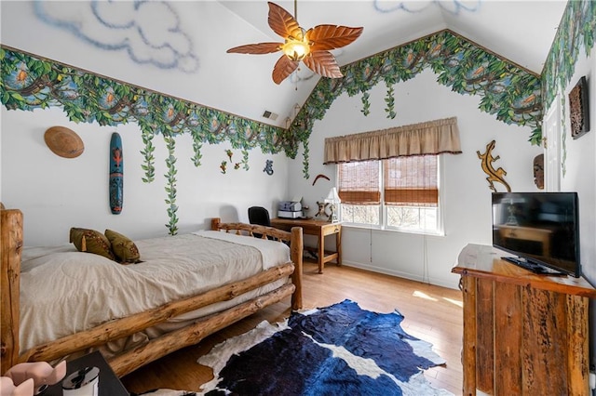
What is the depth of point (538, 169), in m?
2.689
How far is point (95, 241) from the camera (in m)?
1.905
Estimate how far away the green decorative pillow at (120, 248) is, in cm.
197.5
